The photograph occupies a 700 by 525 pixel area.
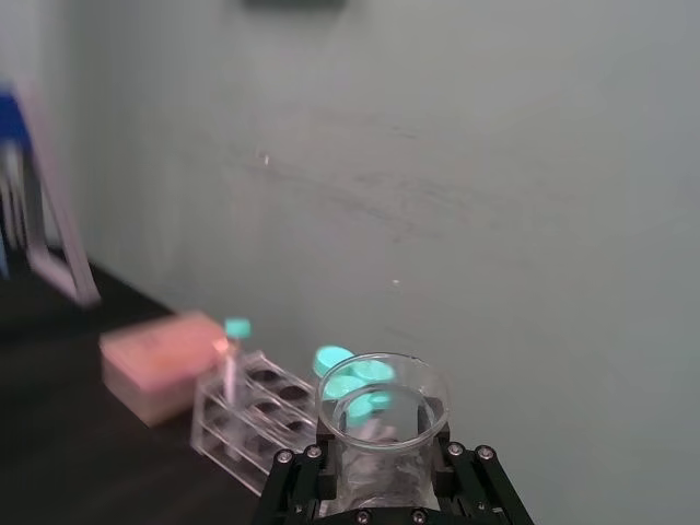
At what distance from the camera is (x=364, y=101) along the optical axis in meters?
0.696

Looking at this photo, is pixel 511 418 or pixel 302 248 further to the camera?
pixel 302 248

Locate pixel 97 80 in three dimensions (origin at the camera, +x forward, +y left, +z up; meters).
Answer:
(1.096, 0.646, 0.470)

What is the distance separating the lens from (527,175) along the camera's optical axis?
58.5 centimetres

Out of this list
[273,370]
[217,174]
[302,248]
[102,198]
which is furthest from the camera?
[102,198]

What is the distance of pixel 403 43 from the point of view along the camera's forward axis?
0.643 meters

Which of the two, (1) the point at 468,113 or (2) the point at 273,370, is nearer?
(2) the point at 273,370

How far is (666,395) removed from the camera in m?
0.546

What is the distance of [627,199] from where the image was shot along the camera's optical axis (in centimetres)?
52.9

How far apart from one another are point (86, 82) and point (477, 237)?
1.099 m

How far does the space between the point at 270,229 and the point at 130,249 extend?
529 millimetres

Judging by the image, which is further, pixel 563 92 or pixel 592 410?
pixel 592 410

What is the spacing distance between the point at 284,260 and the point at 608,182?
1.849 ft

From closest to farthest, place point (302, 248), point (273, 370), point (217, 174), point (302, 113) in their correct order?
1. point (273, 370)
2. point (302, 113)
3. point (302, 248)
4. point (217, 174)

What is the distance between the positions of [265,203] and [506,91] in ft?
1.594

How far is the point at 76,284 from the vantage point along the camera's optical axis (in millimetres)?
586

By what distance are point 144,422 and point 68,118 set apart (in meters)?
1.146

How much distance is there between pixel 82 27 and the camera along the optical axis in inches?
42.72

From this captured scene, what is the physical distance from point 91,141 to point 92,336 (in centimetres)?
86.0

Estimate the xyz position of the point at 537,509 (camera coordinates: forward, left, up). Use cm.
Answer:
(66.6, -29.4, -38.4)

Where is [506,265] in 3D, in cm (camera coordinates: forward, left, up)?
(62.3, -22.8, -0.3)

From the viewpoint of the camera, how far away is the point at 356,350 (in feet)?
2.623

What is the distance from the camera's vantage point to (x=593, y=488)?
61.5 cm
